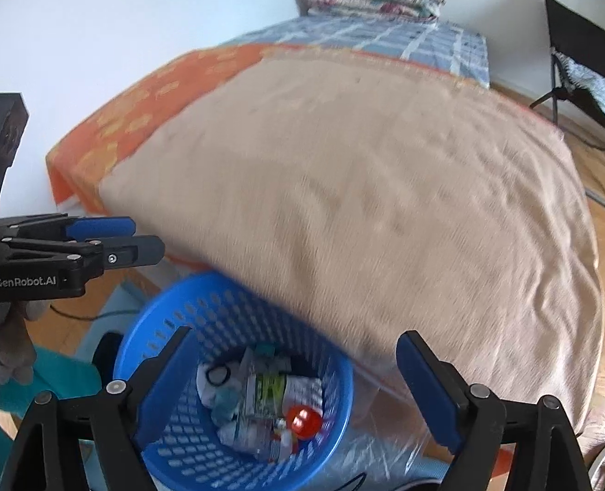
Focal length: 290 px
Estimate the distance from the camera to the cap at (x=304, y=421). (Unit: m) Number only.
0.334

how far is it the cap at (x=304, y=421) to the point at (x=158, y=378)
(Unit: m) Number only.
0.330

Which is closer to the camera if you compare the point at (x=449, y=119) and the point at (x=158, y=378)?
point at (x=158, y=378)

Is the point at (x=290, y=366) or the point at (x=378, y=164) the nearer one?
point at (x=378, y=164)

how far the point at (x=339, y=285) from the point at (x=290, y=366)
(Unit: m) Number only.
0.295

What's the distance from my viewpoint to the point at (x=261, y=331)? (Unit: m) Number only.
0.420

